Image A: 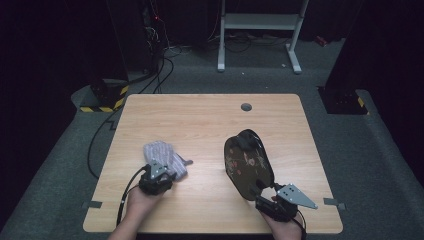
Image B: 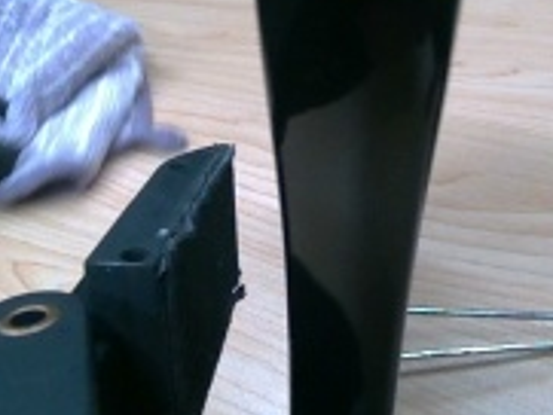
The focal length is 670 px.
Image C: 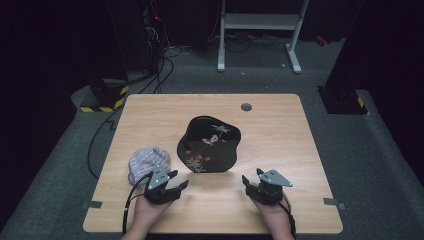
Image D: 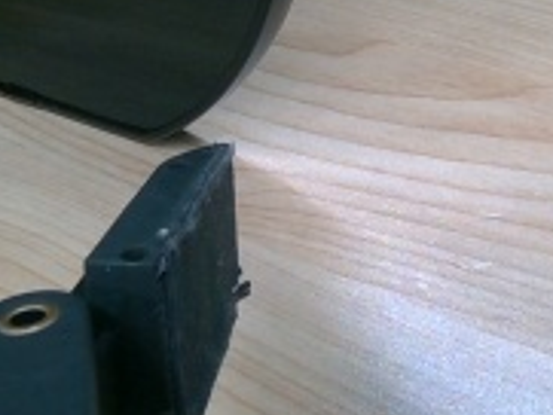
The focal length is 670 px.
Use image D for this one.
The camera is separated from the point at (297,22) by 218 mm.
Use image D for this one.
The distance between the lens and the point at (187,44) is 157 mm.
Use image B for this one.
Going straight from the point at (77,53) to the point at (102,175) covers 70 mm.
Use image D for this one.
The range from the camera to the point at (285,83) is 199 mm.
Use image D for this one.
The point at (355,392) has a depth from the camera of 134 mm.
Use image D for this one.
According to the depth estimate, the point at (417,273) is 150 mm from the camera.
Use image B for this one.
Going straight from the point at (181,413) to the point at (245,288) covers 172 mm.
